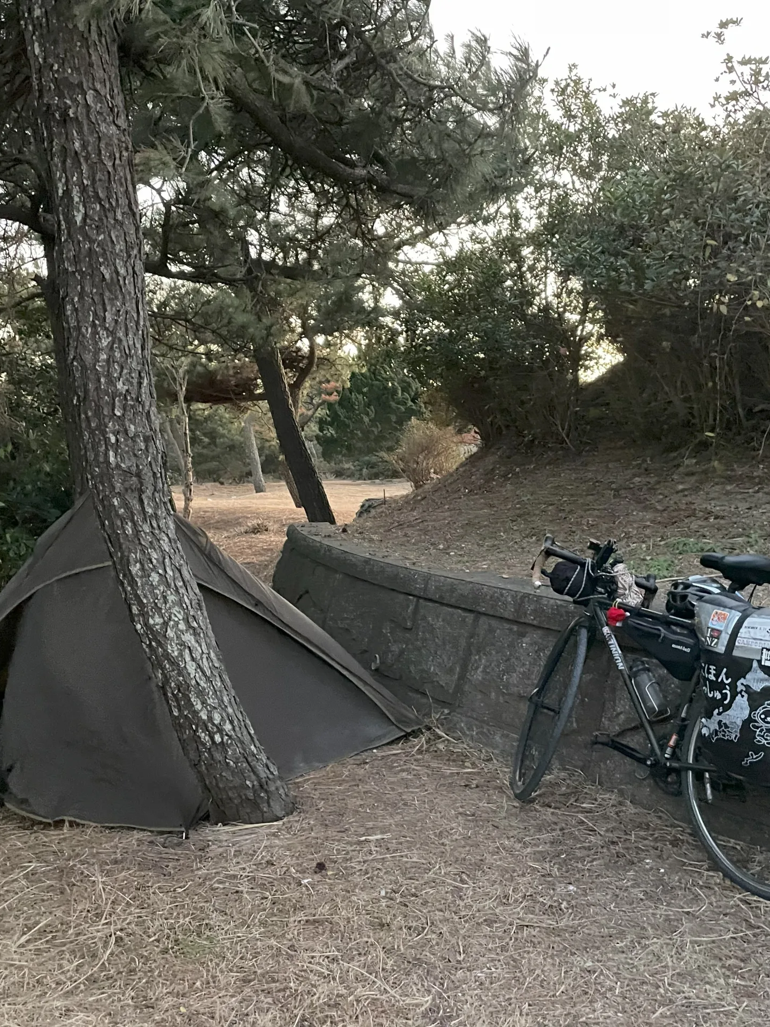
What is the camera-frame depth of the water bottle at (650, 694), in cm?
330.3
